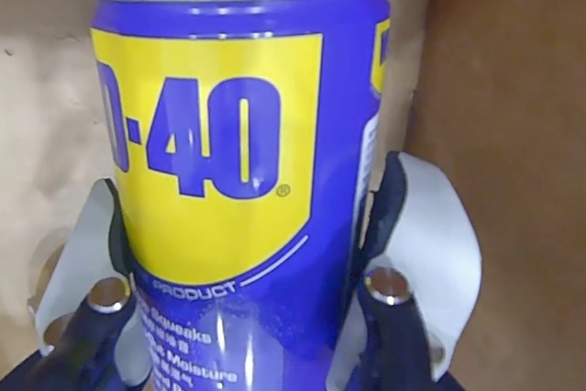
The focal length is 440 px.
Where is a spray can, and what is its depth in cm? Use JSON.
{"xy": [241, 35], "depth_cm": 7.1}
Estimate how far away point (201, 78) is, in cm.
7.4
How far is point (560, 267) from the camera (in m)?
0.09
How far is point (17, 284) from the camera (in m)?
0.18
